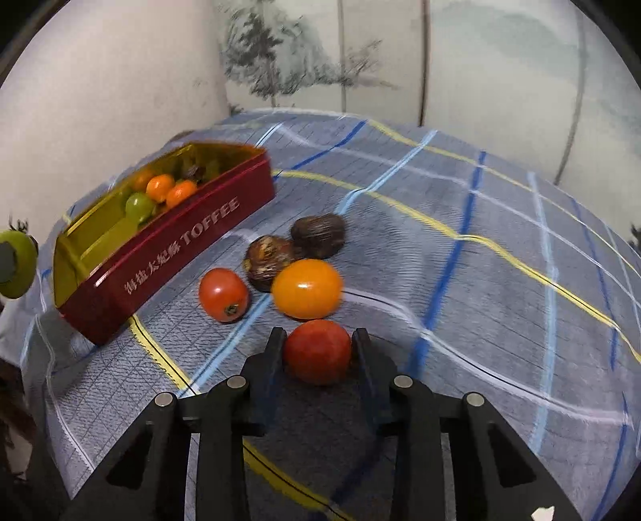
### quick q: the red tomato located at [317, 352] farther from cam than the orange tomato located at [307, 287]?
No

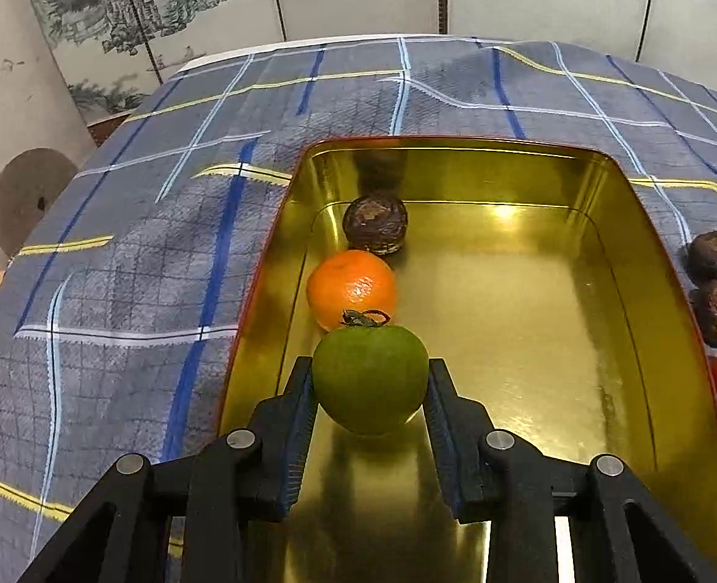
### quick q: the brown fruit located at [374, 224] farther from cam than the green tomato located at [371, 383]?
Yes

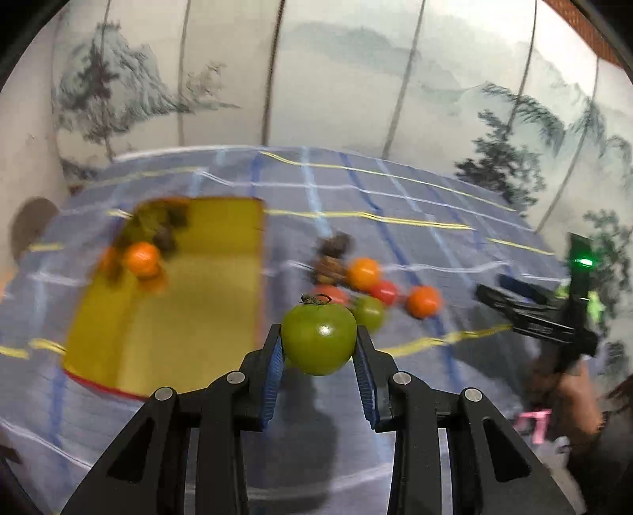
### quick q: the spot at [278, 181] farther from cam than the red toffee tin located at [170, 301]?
Yes

